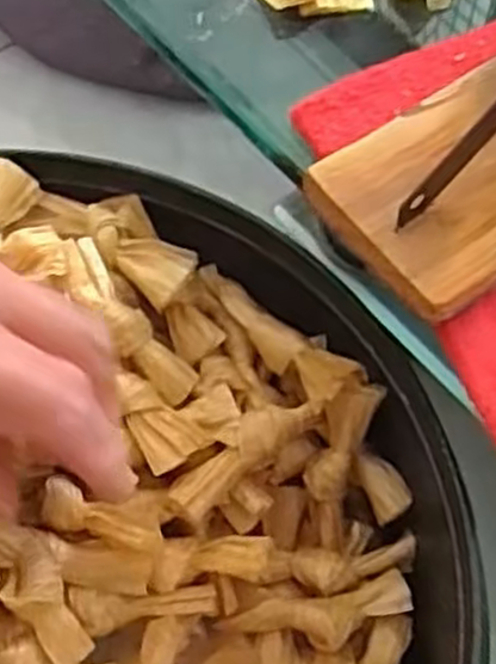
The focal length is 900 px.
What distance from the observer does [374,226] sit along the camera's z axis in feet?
0.86

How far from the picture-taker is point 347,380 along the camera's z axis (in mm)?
314

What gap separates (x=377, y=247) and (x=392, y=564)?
0.438 ft

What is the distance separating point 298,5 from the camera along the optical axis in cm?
33.3

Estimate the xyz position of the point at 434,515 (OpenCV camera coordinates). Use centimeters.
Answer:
(7.0, 6.9, 33.1)

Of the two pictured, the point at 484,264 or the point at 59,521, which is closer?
the point at 484,264

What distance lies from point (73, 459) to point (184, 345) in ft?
0.34

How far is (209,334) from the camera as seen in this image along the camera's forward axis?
13.50 inches

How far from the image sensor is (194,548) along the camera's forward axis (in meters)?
0.31

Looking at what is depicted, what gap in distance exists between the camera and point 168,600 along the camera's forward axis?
1.024 feet

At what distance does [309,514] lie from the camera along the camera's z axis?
35.0cm

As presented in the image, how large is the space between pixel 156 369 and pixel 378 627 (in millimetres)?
124

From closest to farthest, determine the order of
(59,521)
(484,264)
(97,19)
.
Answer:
(484,264) → (59,521) → (97,19)

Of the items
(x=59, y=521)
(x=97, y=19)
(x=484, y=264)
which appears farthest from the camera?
(x=97, y=19)

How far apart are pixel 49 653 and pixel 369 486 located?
126mm

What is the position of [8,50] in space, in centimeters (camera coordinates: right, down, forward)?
(-23.1, -27.2, 90.3)

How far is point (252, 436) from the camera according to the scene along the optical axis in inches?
12.58

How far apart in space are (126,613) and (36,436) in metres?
0.10

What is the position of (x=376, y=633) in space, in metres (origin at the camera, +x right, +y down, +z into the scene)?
(0.047, 0.110, 0.322)

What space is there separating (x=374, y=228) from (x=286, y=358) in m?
0.09

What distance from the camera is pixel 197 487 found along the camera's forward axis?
1.022 feet

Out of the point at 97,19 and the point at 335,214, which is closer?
the point at 335,214
